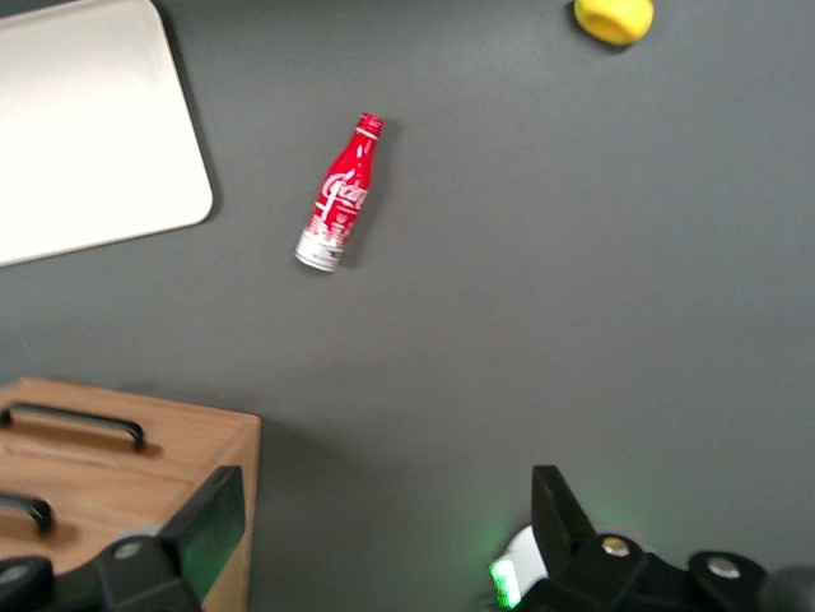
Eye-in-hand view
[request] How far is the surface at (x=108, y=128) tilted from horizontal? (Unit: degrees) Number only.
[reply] 0
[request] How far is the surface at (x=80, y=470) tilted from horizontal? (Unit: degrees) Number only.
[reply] 89
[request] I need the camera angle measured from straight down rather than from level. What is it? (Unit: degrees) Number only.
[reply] 14
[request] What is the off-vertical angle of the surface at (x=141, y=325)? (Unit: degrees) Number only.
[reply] 90
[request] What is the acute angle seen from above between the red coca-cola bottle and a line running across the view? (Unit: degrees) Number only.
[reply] 65
